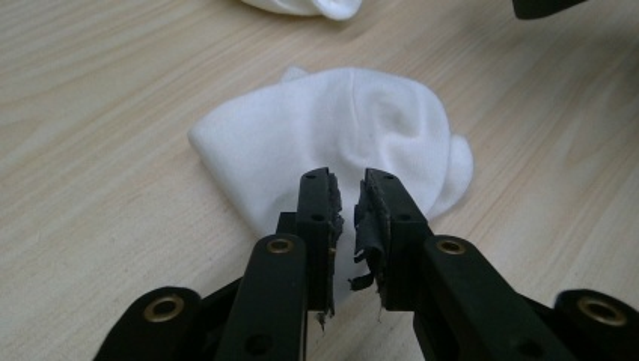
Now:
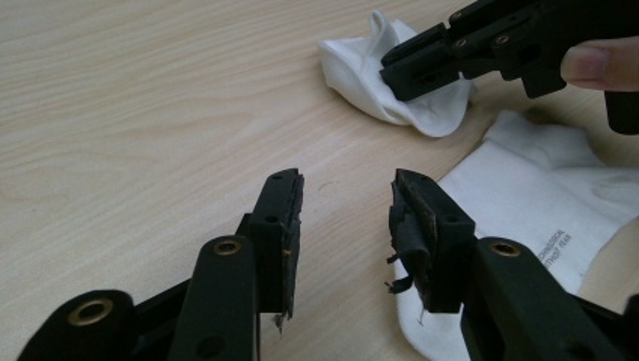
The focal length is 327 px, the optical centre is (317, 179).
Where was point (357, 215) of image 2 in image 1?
[168, 238]
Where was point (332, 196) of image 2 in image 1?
[136, 217]
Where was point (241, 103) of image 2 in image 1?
[26, 106]
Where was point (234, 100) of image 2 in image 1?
[16, 103]
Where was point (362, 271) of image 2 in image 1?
hidden
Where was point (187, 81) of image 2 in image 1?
out of view
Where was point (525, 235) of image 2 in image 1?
hidden
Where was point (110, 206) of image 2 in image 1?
out of view
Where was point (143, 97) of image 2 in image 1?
out of view
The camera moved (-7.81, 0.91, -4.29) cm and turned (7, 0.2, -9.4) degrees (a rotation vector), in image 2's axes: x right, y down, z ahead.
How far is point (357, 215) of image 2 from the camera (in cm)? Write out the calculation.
Same point in image 1: (168, 238)
Lens distortion: small
Corrected for the turn = (168, 238) rotated by (-7, -0.2, 9.4) degrees = (152, 254)
Shift in x = 152 − 357 = -205 px
Pixels from centre = 152 − 317 = -165 px
Depth = (focal length × move right − pixels from centre × move ahead) / shift = (327 × (-7.81) − (-165) × (-4.29)) / (-205) = (-2553.87 − 707.85) / (-205) = -3261.72 / (-205) = 15.9 cm
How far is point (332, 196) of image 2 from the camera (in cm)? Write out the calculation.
Same point in image 1: (136, 217)
Lens distortion: small
Corrected for the turn = (136, 217) rotated by (-7, -0.2, 9.4) degrees = (124, 227)
Shift in x = 124 − 332 = -208 px
Pixels from centre = 124 − 317 = -193 px
Depth = (focal length × move right − pixels from centre × move ahead) / shift = (327 × (-7.81) − (-193) × (-4.29)) / (-208) = (-2553.87 − 827.97) / (-208) = -3381.84 / (-208) = 16.3 cm
